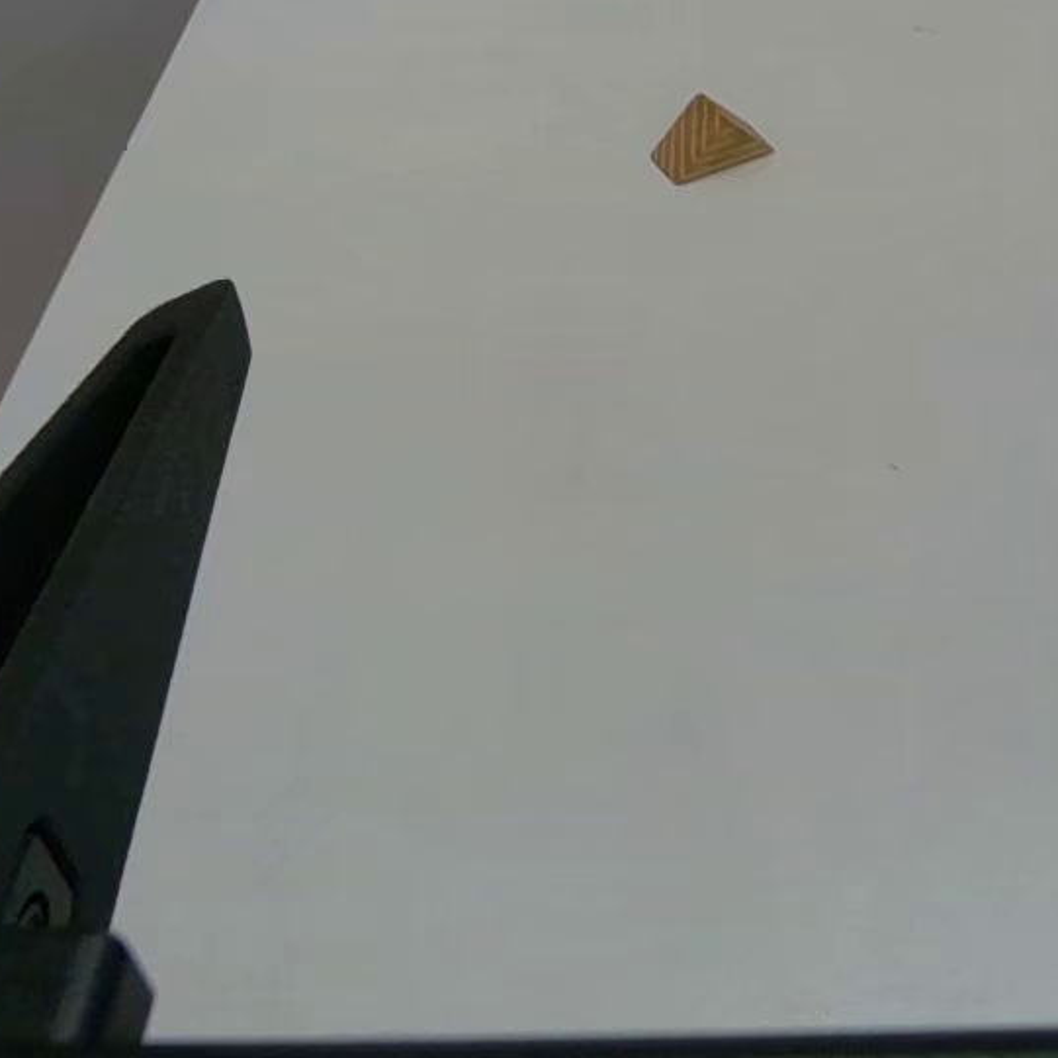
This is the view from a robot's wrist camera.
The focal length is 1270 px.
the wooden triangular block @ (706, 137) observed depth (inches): 21
